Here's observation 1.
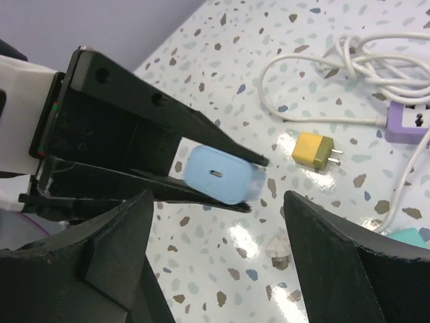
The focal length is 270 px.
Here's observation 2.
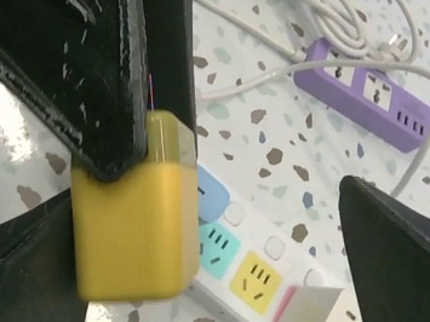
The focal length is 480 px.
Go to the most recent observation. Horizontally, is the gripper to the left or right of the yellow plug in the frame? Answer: Right.
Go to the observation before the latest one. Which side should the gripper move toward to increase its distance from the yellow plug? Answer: Left.
